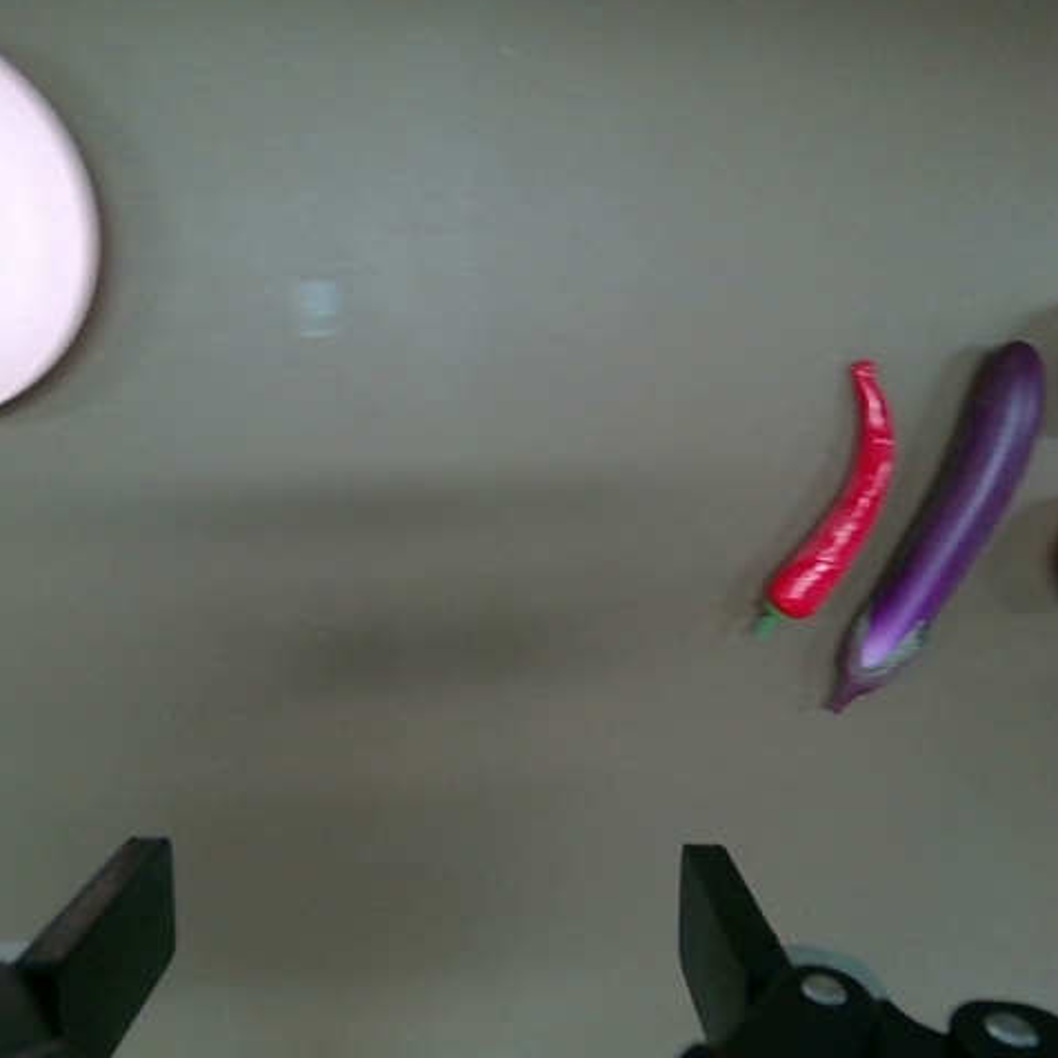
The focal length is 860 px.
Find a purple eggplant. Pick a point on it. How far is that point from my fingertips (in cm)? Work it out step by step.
Where the fingertips would meet: pixel (430, 859), depth ≈ 16.4 cm
Purple eggplant: pixel (990, 456), depth ≈ 50.5 cm
Ahead = object depth − fingertip depth = 50.5 − 16.4 = 34.1 cm
Right of the fingertips ≈ 30.9 cm
Down from the fingertips ≈ -10.8 cm
Straight-line distance = √(ahead² + right² + down²) = √(34.1² + 30.9² + (-10.8)²) = 47.3 cm
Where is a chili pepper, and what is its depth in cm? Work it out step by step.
Position in the image: (805, 579)
Edge pixels: (796, 619), (882, 395)
Span in the image = √((882 − 796)² + (619 − 395)²) = 240 px
Physical span ≈ 14.5 cm
Depth = focal length × physical span / span in the image = 860 × 14.5 / 240 = 52.0 cm
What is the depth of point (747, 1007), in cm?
11.2
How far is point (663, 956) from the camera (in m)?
0.593
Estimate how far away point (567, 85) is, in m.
0.472
